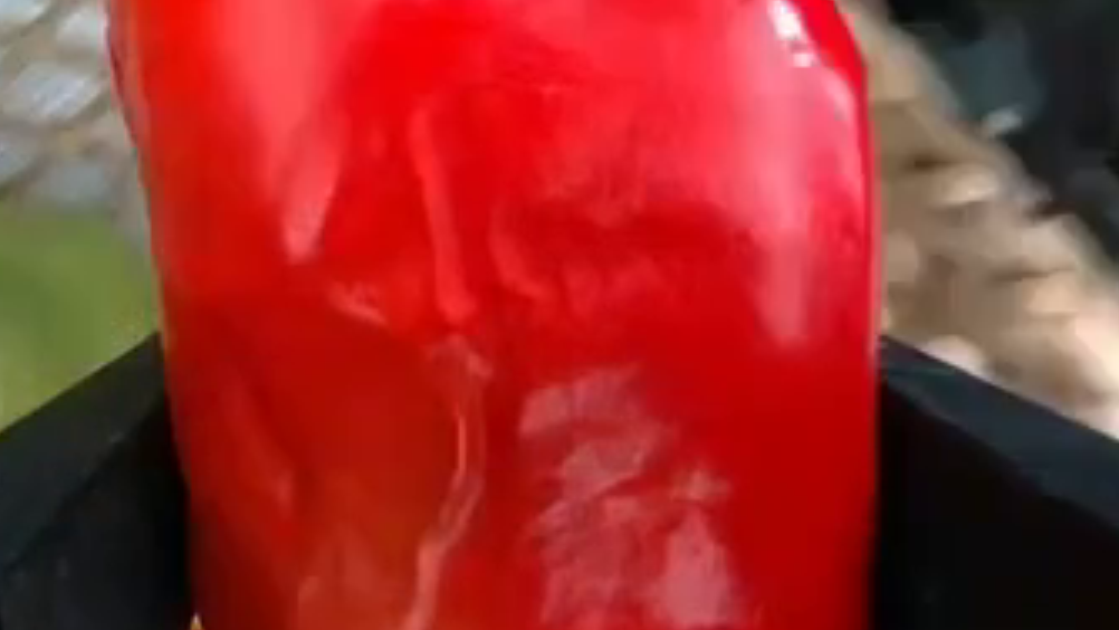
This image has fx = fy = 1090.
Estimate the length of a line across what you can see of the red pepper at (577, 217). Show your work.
True size ~ 5.3 cm
Endpoints: (154, 232), (871, 207)
Size in pixels = sqrt((871 - 154)**2 + (232 - 207)**2) = 717 px
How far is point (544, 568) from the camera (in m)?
0.07
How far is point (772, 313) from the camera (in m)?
0.08
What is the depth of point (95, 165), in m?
0.28
